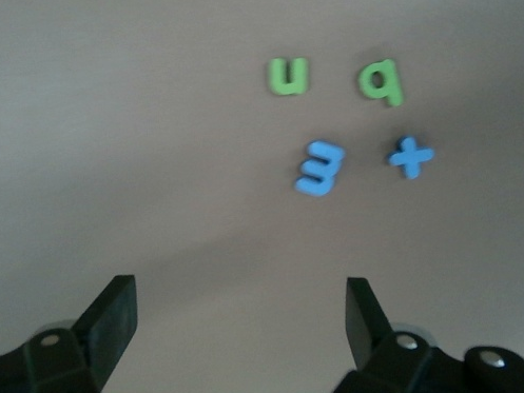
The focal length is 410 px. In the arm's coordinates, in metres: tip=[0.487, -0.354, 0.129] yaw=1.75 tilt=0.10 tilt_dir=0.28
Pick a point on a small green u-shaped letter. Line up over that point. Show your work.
Small green u-shaped letter: at (287, 79)
Spot straight below the gripper: (249, 200)
Error right in the image: about 0.028 m
Error up in the image: about 0.086 m
Image right, in the arm's axes = (cos(yaw), sin(yaw)) = (cos(1.75), sin(1.75)) = (-0.178, 0.984)
Image up, in the arm's axes = (-sin(yaw), cos(yaw)) = (-0.984, -0.178)
Move = error right * image right + error up * image up = 0.028 * (-0.178, 0.984) + 0.086 * (-0.984, -0.178) = (-0.090, 0.012) m
New position = tip + move = (0.487, -0.354) + (-0.090, 0.012) = (0.397, -0.342) m
Length of the move = sqrt((-0.090)^2 + 0.012^2) = 0.091 m
Lined up already (within 0.02 m)? 0.091 >= 0.02, so no
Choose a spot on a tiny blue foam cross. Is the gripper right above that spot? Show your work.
Tiny blue foam cross: at (411, 155)
Spot straight below the gripper: (249, 200)
Error right in the image: about 0.114 m
Error up in the image: about 0.033 m
Image right, in the arm's axes = (cos(yaw), sin(yaw)) = (cos(1.75), sin(1.75)) = (-0.178, 0.984)
Image up, in the arm's axes = (-sin(yaw), cos(yaw)) = (-0.984, -0.178)
Move = error right * image right + error up * image up = 0.114 * (-0.178, 0.984) + 0.033 * (-0.984, -0.178) = (-0.053, 0.106) m
New position = tip + move = (0.487, -0.354) + (-0.053, 0.106) = (0.434, -0.248) m
Length of the move = sqrt((-0.053)^2 + 0.106^2) = 0.119 m
Lined up (within 0.02 m)? 0.119 >= 0.02, so no
